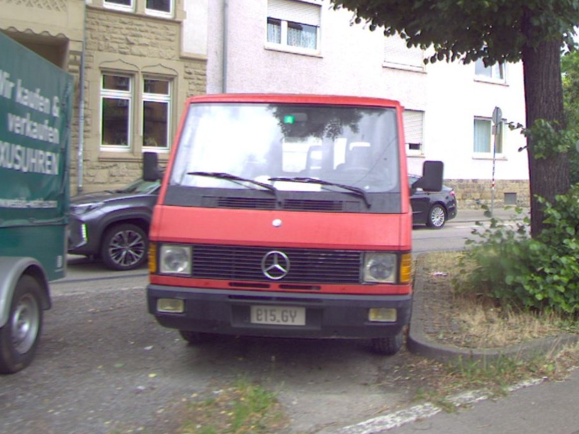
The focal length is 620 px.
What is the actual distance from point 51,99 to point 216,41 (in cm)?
1248

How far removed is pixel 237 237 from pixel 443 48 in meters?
4.21

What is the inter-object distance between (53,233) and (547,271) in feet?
14.2

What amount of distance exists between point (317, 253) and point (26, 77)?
9.35 ft

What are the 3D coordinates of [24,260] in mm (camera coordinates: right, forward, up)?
(-1931, 4762, -294)

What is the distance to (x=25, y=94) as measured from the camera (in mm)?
4982

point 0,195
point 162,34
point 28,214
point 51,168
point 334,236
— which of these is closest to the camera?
point 334,236

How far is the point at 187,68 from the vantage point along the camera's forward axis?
16.9 metres

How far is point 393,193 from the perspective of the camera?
13.3 ft

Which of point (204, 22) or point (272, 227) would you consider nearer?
point (272, 227)

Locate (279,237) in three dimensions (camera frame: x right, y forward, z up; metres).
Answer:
(-0.06, 3.93, -0.12)

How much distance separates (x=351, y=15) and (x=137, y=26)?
11159 mm

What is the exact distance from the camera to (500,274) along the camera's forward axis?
5.53 metres

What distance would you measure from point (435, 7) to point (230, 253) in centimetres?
283

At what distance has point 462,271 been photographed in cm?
660

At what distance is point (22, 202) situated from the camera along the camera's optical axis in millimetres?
4998

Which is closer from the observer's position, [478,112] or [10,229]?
[10,229]

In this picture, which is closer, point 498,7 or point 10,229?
point 10,229

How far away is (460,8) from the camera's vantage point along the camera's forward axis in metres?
5.44

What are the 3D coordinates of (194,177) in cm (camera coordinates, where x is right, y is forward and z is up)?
(-62, 416, 25)

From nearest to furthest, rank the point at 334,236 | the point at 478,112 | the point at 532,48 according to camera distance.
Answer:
the point at 334,236
the point at 532,48
the point at 478,112

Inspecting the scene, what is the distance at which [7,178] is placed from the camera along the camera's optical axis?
473 centimetres

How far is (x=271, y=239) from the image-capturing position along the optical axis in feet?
13.1
